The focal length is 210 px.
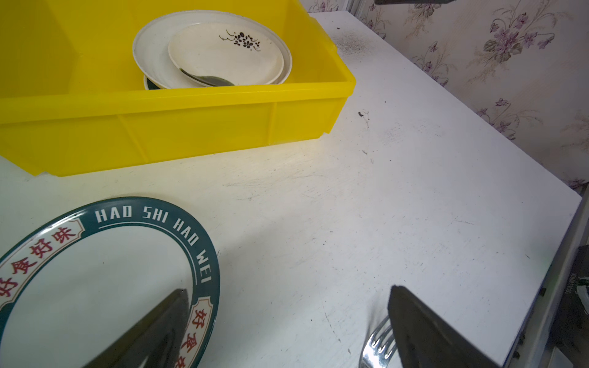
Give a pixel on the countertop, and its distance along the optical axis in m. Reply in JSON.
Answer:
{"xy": [350, 207], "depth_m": 0.280}

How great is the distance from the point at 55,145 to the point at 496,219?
0.56 metres

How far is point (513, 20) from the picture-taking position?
0.45m

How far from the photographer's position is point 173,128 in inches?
8.70

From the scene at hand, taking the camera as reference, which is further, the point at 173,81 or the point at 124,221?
the point at 173,81

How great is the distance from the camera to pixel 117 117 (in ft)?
0.62

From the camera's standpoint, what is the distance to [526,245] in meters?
0.31

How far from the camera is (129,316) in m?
0.18

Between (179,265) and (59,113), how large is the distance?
0.508 feet

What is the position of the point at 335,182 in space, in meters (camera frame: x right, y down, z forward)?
(0.064, 0.001, 0.296)

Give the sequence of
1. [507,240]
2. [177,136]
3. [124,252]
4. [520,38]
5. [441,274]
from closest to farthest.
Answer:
1. [124,252]
2. [177,136]
3. [441,274]
4. [507,240]
5. [520,38]

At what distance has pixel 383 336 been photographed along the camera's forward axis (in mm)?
209

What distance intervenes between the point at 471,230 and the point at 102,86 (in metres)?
0.57

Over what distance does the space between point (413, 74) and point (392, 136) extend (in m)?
0.26

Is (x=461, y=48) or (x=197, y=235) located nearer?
(x=197, y=235)

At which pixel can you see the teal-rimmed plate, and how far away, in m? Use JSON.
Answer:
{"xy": [95, 270], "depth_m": 0.189}

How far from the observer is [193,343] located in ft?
0.55

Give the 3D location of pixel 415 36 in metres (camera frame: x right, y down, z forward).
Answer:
(0.360, -0.389, 0.596)

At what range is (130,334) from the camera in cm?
6.8
